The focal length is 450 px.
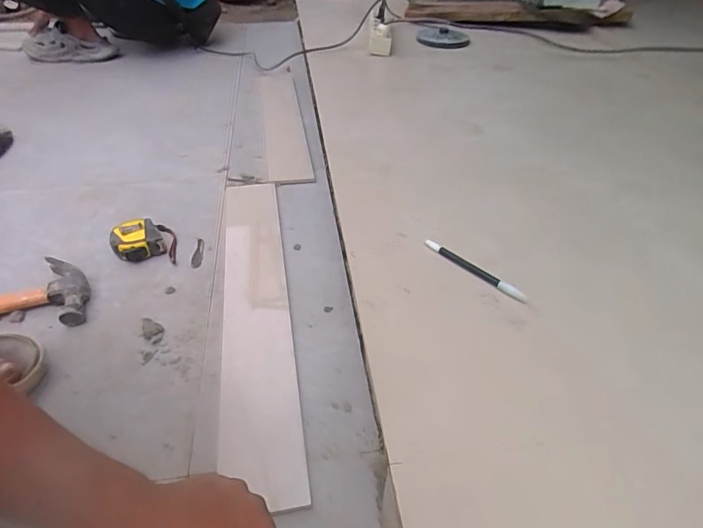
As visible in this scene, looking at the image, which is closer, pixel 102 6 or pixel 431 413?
pixel 431 413

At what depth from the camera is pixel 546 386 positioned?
1.409ft

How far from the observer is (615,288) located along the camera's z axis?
53.5 cm

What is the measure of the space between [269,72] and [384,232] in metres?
0.878

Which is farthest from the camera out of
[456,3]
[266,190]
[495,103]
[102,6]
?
[456,3]

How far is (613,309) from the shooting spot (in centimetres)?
51.3

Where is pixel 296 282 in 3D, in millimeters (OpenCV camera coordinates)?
(-83, 28, 671)

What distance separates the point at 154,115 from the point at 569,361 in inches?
43.39

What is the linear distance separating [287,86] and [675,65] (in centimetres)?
96.2

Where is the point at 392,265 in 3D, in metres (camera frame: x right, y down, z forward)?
(0.051, 0.001, 0.557)

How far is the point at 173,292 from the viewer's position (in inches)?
25.78

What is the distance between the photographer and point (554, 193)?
2.219 feet

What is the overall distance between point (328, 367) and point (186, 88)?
3.432 feet

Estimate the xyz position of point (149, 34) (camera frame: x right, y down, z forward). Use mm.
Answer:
(-622, -705, 1380)

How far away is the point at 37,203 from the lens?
815 mm

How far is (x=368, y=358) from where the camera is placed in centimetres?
45.2

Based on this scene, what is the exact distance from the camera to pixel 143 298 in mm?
649

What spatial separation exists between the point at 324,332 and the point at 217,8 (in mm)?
1160

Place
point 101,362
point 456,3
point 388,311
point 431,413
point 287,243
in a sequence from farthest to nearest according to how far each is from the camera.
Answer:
point 456,3 > point 287,243 > point 101,362 > point 388,311 > point 431,413

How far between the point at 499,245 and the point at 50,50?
1433 millimetres

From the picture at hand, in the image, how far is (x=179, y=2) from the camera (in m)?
1.266

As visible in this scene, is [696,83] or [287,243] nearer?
[287,243]

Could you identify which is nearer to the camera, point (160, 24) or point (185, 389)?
point (185, 389)
